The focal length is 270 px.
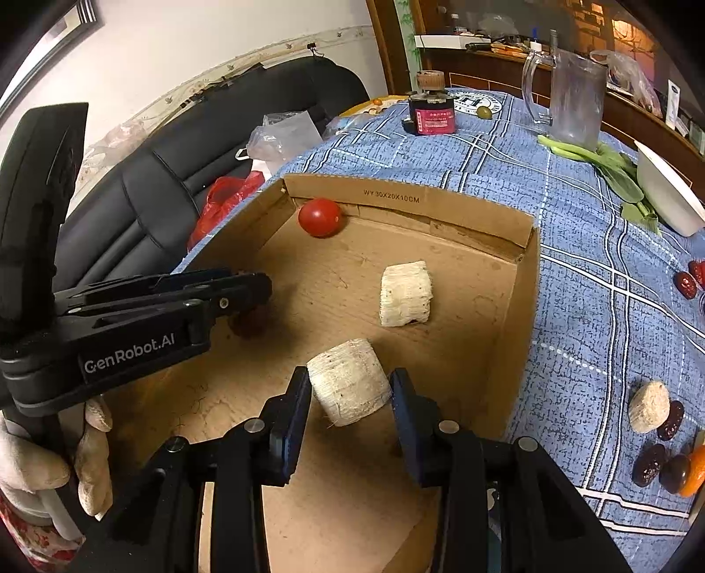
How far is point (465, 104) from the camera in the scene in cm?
33.0

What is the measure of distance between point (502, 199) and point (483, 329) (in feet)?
0.41

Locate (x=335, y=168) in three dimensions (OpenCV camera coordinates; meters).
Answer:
(-0.013, -0.144, 0.260)

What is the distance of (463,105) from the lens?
12.90 inches

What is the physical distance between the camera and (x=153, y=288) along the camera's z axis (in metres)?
0.13

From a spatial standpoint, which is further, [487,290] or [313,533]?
[487,290]

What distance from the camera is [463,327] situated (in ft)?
0.46

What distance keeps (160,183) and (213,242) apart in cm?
82.7

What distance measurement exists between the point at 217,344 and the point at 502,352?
0.18 meters

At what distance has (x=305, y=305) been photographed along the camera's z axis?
0.565ft

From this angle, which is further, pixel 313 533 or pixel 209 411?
pixel 209 411

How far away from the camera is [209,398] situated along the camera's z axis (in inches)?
5.86

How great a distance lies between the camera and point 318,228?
195 millimetres

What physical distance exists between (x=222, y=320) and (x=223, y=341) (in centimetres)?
1.8

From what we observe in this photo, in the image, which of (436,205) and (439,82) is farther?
(439,82)

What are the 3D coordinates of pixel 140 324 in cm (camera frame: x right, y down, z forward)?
(-6.1, 0.6, 6.2)

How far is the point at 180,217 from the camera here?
764 millimetres
